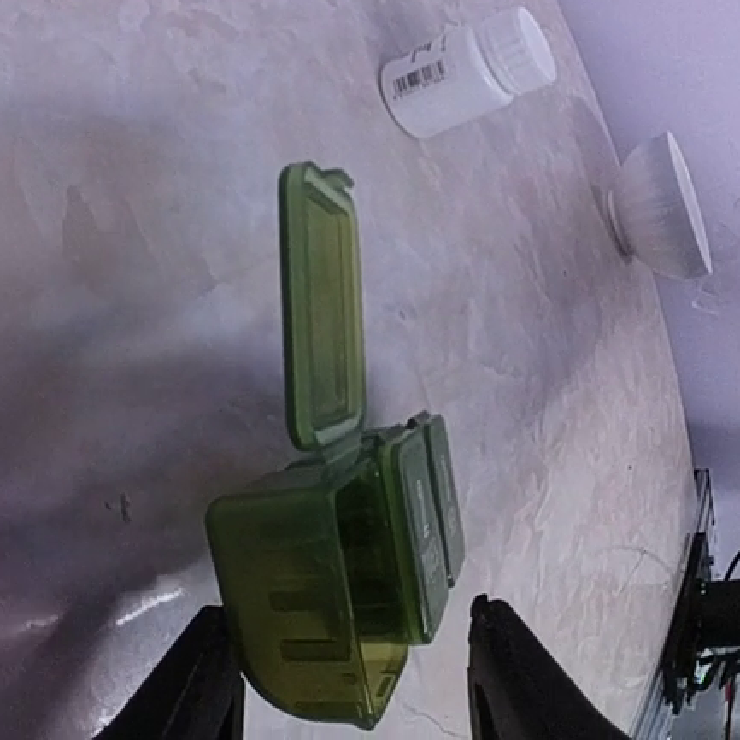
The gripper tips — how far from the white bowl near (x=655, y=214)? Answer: Approximately 15.4 inches
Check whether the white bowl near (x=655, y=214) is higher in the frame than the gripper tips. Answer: Yes
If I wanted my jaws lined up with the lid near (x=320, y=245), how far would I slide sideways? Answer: Left 0.2 inches
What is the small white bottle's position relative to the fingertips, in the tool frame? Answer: Right 1.5 inches, up 3.2 inches, forward 5.7 inches
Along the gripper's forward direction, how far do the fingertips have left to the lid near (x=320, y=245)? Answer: Approximately 1.2 inches
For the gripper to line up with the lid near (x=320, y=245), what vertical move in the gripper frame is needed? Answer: Up 2.2 inches
